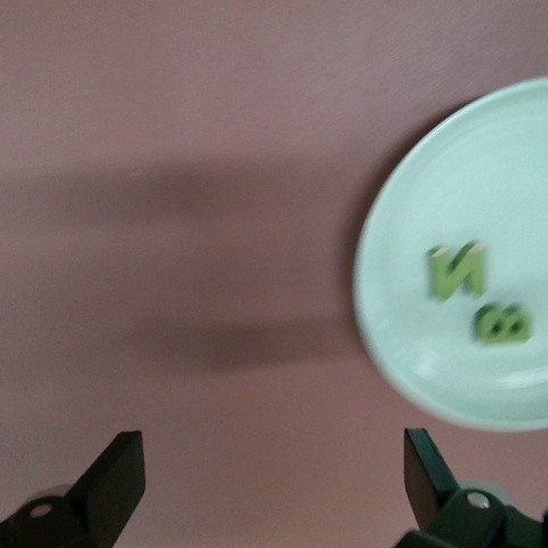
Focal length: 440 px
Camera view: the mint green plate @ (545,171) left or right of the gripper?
Right
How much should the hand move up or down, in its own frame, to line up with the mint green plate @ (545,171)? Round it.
Up by 4 inches
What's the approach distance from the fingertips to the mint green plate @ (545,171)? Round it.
4 inches
